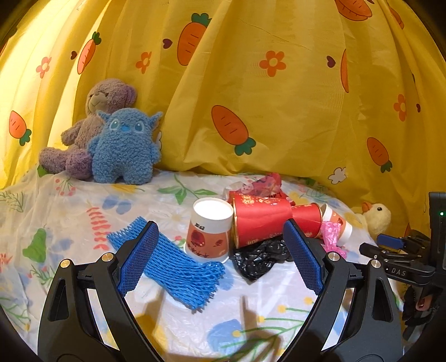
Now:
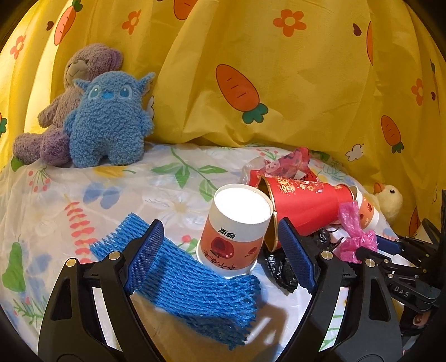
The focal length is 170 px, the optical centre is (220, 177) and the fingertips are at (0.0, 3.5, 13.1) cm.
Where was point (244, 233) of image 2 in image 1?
[210, 227]
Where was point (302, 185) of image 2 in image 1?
[260, 200]
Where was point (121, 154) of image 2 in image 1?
[134, 176]
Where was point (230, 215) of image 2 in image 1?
[201, 214]
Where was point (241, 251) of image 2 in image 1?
[210, 241]
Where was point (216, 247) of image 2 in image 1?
[194, 237]
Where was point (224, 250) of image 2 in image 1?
[199, 240]
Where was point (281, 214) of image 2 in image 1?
[242, 218]
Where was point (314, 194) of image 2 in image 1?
[269, 206]
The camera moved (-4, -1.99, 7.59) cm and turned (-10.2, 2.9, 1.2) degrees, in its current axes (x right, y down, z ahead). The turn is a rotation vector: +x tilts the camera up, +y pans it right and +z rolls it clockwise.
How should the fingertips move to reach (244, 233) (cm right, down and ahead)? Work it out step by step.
Match in image 1: (210, 227)
Lens distortion: small
Corrected for the turn = (210, 227) rotated by (10.2, -2.9, -1.2) degrees = (203, 196)
Disparity in x = 203 − 244 = -41 px
Pixels from centre = 203 − 220 = -17 px
Depth = (focal length × move right − pixels from centre × move ahead) / disparity = (170 × (-4) − (-17) × 7.59) / (-41) = (-680 − (-129.03)) / (-41) = -550.97 / (-41) = 13.4 cm
Right of the camera ≈ 2.0 cm
Down from the camera ≈ 4.7 cm
From the fingertips = (right, down, depth) − fingertips = (2.0, 4.7, 13.4) − (0.0, 3.5, 13.1) = (2.0, 1.2, 0.3) cm
Would the fingertips close on that exact spot? maybe
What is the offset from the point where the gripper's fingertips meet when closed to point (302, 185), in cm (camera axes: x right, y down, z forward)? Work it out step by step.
Match in image 1: (260, 200)
Lens distortion: too large to triangulate
Depth ≈ 16.2 cm
Right of the camera ≈ 8.5 cm
Down from the camera ≈ 0.9 cm
From the fingertips = (right, down, depth) − fingertips = (8.5, 0.9, 16.2) − (0.0, 3.5, 13.1) = (8.5, -2.6, 3.1) cm
Would the fingertips close on that exact spot? no
